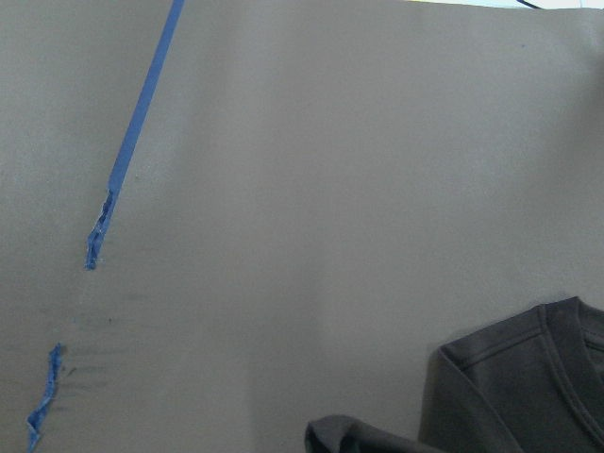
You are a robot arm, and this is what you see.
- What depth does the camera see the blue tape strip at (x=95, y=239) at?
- Estimated at 27.8 centimetres.
